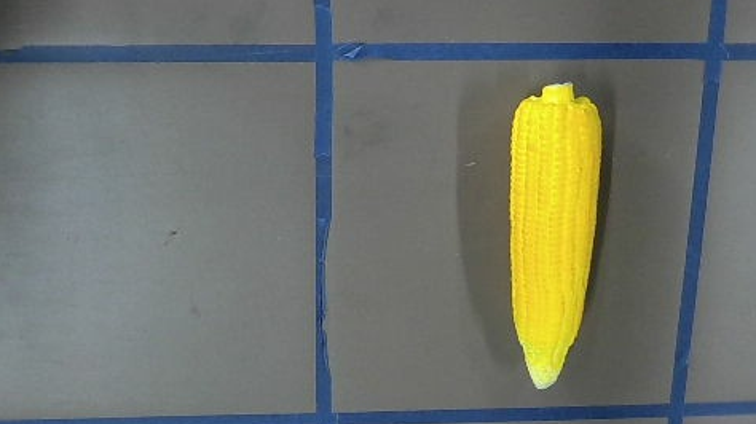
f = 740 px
<question>How much length does the corn have? A rough figure will do.</question>
<answer>about 18cm</answer>
<question>Could you tell me whether the corn would fit into a gap 7cm wide? Answer yes or no.</question>
<answer>yes</answer>
